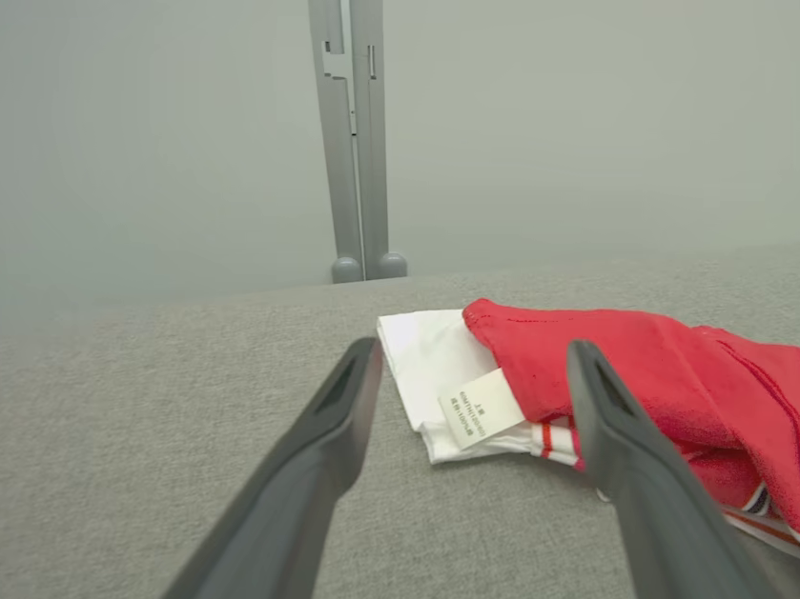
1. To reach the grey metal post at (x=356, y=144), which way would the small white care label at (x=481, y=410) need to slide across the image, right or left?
Left
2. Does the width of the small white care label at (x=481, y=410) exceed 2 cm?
Yep
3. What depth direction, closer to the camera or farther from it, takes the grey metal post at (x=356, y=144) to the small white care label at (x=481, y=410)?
Closer
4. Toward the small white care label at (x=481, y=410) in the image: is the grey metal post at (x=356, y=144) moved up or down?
Down
